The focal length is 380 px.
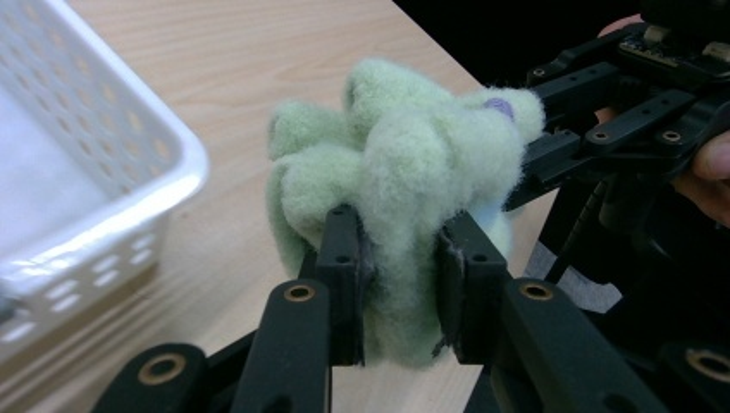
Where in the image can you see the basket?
(129, 184)

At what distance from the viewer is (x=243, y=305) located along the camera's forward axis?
0.19 meters

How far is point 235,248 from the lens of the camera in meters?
0.20

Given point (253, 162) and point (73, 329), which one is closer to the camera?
point (73, 329)

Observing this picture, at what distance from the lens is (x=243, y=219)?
8.58 inches

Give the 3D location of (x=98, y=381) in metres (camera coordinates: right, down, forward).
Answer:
(-0.106, 0.070, 0.148)

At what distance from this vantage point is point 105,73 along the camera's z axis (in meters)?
0.13

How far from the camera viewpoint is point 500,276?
0.06 m

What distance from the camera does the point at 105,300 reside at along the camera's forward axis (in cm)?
16.4

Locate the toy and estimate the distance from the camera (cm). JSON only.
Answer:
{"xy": [405, 172], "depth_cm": 7.2}

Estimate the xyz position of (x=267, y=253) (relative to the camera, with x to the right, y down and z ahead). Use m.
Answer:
(-0.056, 0.027, 0.213)

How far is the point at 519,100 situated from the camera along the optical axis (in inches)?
5.39

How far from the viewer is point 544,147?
5.53 inches

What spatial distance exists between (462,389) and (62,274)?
0.21m

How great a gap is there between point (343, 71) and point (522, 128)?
0.25 m

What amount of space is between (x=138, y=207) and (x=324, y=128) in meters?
0.06

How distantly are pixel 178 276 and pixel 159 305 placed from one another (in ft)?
0.05

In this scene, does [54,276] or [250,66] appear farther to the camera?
[250,66]
